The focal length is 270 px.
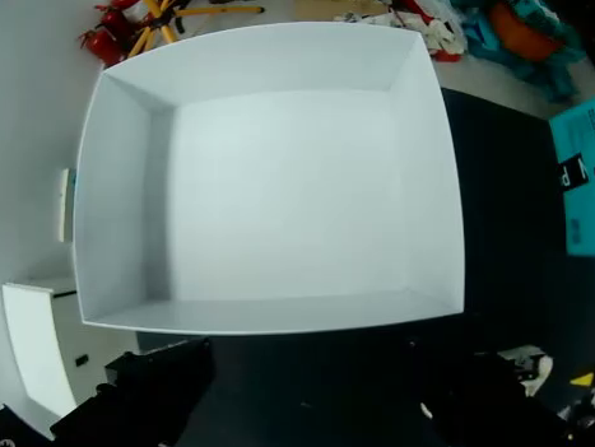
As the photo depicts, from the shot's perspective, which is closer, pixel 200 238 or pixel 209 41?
pixel 209 41

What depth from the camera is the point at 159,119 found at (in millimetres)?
365

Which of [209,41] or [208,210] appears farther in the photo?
[208,210]

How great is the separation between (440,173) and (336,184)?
0.144m

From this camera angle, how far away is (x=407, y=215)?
0.329 metres

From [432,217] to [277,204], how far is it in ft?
0.625

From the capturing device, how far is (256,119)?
14.11 inches

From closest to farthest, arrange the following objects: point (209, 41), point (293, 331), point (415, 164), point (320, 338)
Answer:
1. point (293, 331)
2. point (209, 41)
3. point (415, 164)
4. point (320, 338)

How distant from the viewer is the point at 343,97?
0.358 m

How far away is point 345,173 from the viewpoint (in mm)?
348

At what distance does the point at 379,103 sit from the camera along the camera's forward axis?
1.169 feet

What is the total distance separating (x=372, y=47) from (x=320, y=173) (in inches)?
6.98

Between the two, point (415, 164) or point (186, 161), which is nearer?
point (415, 164)

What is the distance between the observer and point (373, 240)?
0.340 metres

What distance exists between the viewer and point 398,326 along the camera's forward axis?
330 mm

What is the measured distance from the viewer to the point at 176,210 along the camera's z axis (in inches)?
13.84

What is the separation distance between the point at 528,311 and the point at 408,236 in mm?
290

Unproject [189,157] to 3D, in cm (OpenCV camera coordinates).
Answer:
(-15.5, -9.7, 35.7)

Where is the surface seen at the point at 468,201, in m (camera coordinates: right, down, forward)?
(0.252, -0.038, 0.342)

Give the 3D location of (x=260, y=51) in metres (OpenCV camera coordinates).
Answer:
(-0.044, -0.201, 0.266)

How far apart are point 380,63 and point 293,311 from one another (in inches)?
12.31

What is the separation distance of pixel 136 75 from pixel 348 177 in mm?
314

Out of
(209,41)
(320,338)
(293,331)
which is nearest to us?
(293,331)
